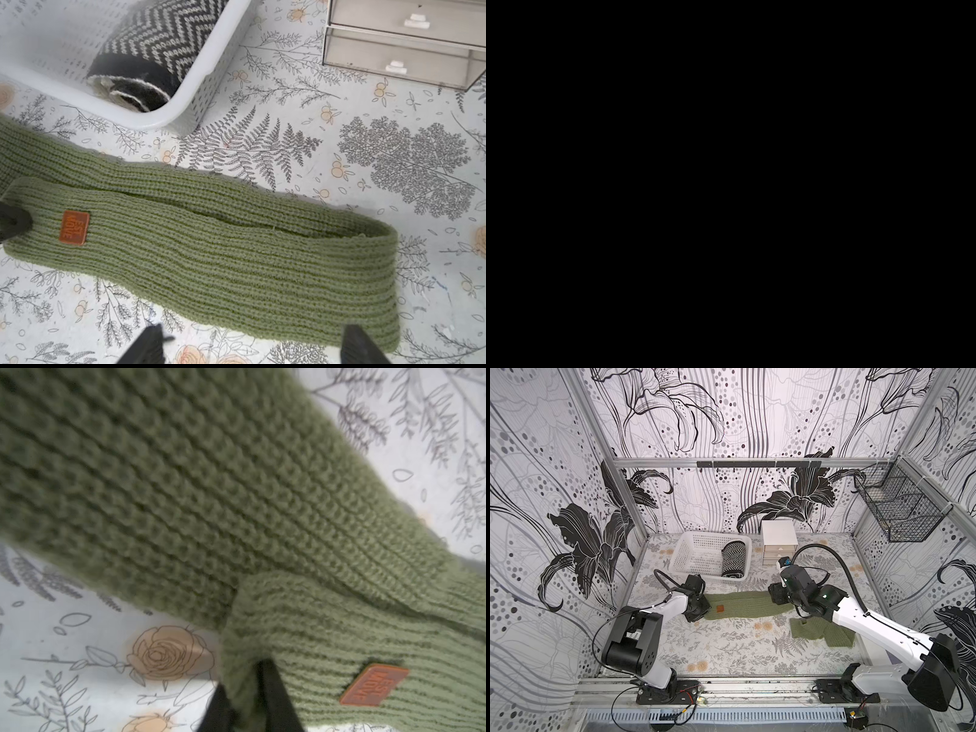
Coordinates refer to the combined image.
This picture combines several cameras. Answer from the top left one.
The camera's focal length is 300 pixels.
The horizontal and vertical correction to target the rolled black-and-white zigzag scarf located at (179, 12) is 6 cm left and 9 cm up.
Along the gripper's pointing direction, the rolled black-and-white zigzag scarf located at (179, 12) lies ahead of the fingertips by 22 cm.
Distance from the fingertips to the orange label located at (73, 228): 29 cm.
